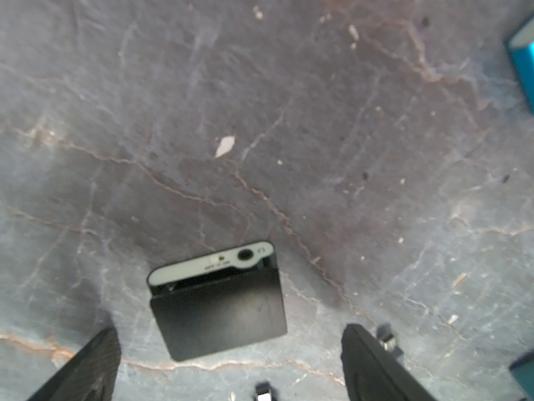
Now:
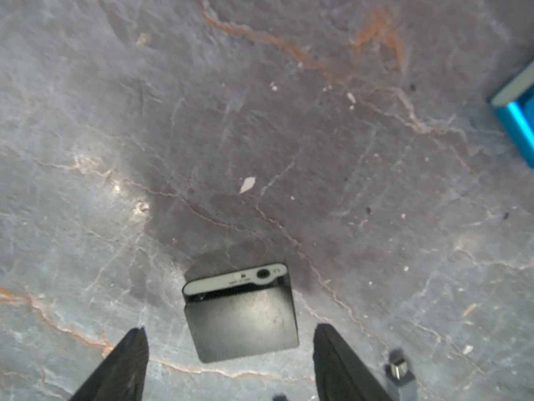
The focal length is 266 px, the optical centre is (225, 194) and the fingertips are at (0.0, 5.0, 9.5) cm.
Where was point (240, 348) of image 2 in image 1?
[220, 340]
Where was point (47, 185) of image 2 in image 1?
out of view
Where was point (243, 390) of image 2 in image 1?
[223, 381]
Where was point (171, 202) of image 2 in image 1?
[127, 170]
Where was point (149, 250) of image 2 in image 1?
[102, 232]
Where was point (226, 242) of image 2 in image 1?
[199, 219]
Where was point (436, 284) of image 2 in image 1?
[429, 256]
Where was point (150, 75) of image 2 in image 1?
out of view
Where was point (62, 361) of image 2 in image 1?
[0, 372]
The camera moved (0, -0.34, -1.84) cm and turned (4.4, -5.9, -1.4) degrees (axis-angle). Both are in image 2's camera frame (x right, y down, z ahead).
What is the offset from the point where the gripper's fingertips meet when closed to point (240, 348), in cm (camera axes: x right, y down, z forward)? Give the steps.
Match in image 1: (220, 340)
Lens distortion: small, but non-square pixels can throw off triangulation
Depth ≈ 10.8 cm
Right of the camera ≈ 0.6 cm
Down from the camera ≈ 5.8 cm
From the fingertips = (right, down, depth) − fingertips = (0.6, 5.8, 10.8) − (0.0, 5.0, 9.5) = (0.6, 0.8, 1.3) cm
If I closed now, would that point be between the fingertips? maybe
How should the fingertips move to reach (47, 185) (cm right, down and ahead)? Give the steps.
Match in image 1: out of view, so can't triangulate
Depth ≈ 8.9 cm
Right of the camera = (x − centre x) × depth ÷ focal length = (47 − 225) × 8.9 ÷ 266 = -6.0 cm
Down from the camera = (y − centre y) × depth ÷ focal length = (185 − 194) × 8.9 ÷ 266 = -0.3 cm
From the fingertips = (right, down, depth) − fingertips = (-6.0, -0.3, 8.9) − (0.0, 5.0, 9.5) = (-6.0, -5.3, -0.6) cm
If I closed now, would that point be between the fingertips? no
